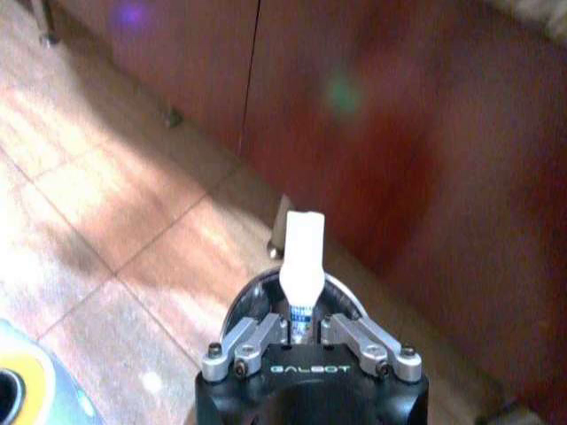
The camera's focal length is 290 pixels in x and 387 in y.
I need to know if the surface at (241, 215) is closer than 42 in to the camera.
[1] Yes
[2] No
1

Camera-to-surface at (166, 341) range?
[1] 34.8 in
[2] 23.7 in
2

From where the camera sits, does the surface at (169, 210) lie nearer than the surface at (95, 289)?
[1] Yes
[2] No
2

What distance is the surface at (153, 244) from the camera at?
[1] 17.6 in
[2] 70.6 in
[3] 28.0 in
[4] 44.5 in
3

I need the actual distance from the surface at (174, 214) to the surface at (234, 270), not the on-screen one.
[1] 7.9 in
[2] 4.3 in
1

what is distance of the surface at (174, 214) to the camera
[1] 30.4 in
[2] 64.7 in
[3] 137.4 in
1

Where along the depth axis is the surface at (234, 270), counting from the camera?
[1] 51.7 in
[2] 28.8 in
2

